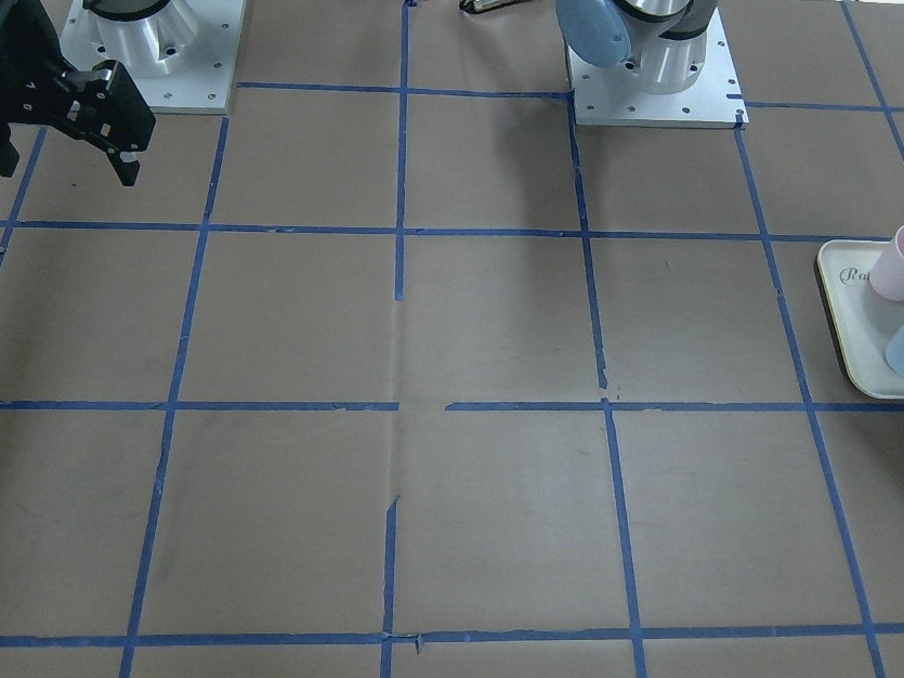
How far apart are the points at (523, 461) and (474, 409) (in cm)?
7.9
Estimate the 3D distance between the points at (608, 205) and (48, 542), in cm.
75.9
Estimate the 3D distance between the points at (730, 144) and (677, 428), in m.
0.447
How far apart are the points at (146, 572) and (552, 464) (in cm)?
43.1
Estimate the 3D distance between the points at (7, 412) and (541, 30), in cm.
88.8
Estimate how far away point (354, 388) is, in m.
0.861
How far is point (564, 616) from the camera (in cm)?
75.0
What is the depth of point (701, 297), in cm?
94.3
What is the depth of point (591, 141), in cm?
106.0
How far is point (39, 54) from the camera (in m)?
0.453
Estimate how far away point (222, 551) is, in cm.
76.8
